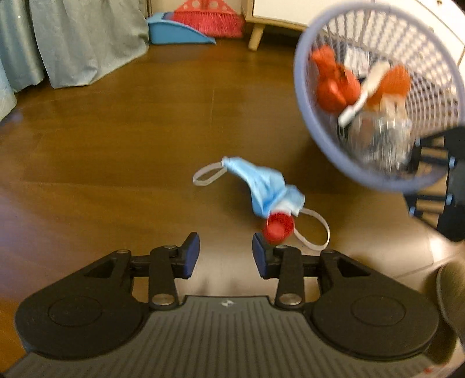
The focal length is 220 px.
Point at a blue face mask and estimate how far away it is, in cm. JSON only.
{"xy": [272, 196], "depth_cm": 25.5}
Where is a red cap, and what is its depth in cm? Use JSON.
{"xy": [278, 228], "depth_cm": 25.6}
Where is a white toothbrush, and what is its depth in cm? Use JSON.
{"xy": [370, 85], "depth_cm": 22.3}
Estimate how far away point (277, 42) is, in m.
0.678
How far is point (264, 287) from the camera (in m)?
0.227
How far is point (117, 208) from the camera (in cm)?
27.0
